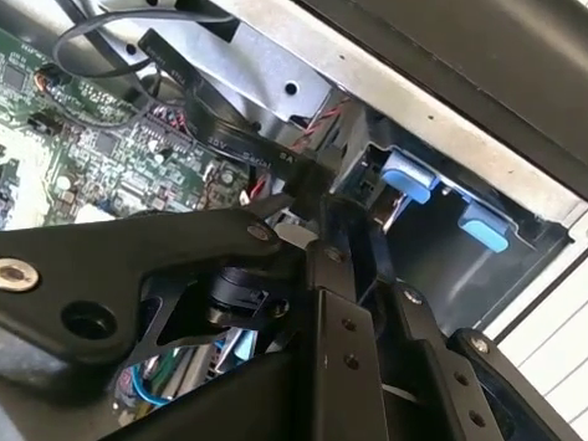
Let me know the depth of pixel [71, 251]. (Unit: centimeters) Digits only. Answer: 8.0
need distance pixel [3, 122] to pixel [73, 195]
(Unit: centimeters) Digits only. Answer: 5.9
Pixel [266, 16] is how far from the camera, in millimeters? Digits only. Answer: 127
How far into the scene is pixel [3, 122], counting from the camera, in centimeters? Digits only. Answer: 31.4
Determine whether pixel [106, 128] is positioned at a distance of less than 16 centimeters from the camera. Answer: No.
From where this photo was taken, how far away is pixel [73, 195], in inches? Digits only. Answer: 12.8
